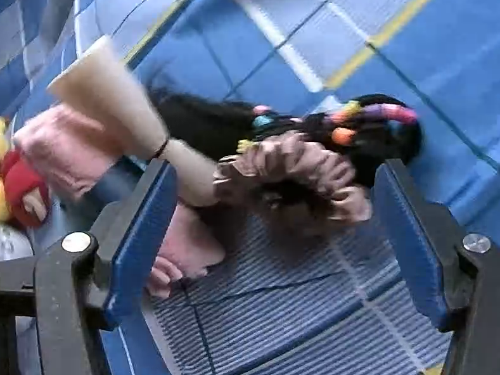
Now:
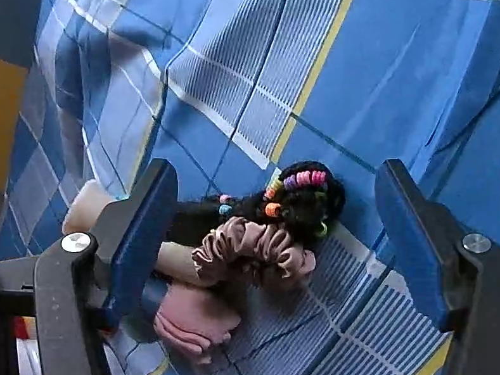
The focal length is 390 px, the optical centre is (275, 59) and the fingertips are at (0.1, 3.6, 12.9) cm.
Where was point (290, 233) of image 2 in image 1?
[355, 168]
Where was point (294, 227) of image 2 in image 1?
[365, 163]
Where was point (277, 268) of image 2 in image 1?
[321, 207]
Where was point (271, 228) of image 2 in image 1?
[335, 157]
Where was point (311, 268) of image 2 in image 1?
[367, 217]
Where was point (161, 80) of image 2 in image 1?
out of view
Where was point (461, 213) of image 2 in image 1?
out of view
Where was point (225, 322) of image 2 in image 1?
[207, 255]
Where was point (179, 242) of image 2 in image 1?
[187, 142]
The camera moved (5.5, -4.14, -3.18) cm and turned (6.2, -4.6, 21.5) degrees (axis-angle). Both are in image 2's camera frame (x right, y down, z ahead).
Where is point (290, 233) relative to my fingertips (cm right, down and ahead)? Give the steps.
In image 1: (355, 168)
Lens distortion: large, but it mostly cancels out here
Corrected for the turn = (355, 168) rotated by (-6.2, 4.6, -21.5) degrees = (436, 172)
Shift in x = 436 - 290 = 146 px
Pixels from centre = 436 - 275 = 161 px
Depth = (focal length * move right - pixels from centre * move ahead) / shift = (390 * 5.5 - 161 * (-3.18)) / 146 = (2145 - (-511.98)) / 146 = 2656.98 / 146 = 18.2 cm
Right of the camera ~ 0.7 cm
Down from the camera ~ 8.7 cm
Offset = (right, down, depth) - fingertips = (0.7, 8.7, 18.2) - (0.1, 3.6, 12.9) = (0.6, 5.1, 5.3) cm
Between the fingers? no
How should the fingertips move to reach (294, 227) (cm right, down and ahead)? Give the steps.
In image 1: (365, 163)
Lens distortion: large, but it mostly cancels out here
Corrected for the turn = (365, 163) rotated by (-6.2, 4.6, -21.5) degrees = (443, 163)
Shift in x = 443 - 294 = 149 px
Pixels from centre = 443 - 275 = 168 px
Depth = (focal length * move right - pixels from centre * move ahead) / shift = (390 * 5.5 - 168 * (-3.18)) / 149 = (2145 - (-534.24)) / 149 = 2679.24 / 149 = 18.0 cm
Right of the camera ~ 1.0 cm
Down from the camera ~ 8.3 cm
Offset = (right, down, depth) - fingertips = (1.0, 8.3, 18.0) - (0.1, 3.6, 12.9) = (0.9, 4.7, 5.1) cm
Between the fingers? no
